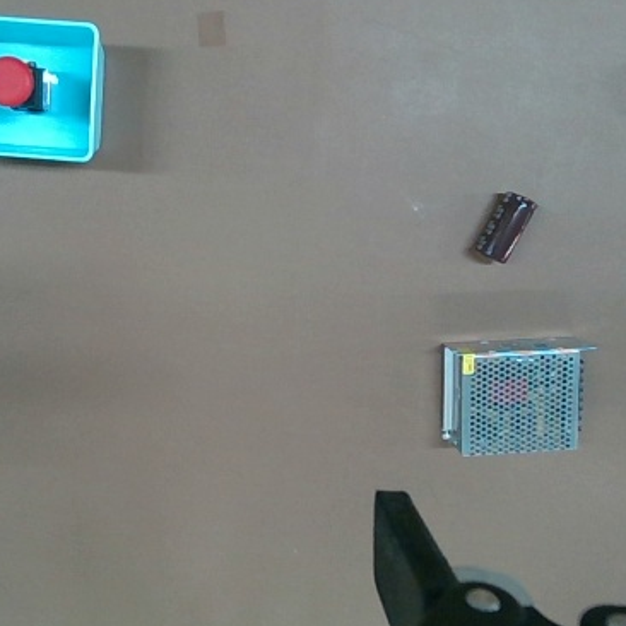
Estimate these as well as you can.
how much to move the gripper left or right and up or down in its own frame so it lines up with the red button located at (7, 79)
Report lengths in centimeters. 16cm to the left, 17cm up
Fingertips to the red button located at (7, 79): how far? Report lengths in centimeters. 43cm
